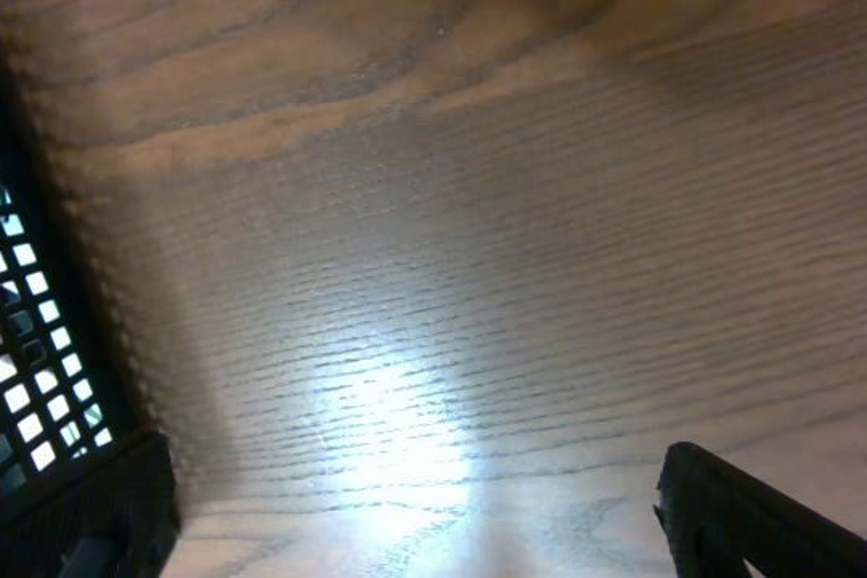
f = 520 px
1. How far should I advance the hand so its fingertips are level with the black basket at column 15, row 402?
Approximately 8.2 centimeters.
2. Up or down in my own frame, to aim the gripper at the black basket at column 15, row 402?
Move down.
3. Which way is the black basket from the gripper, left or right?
The black basket? left.
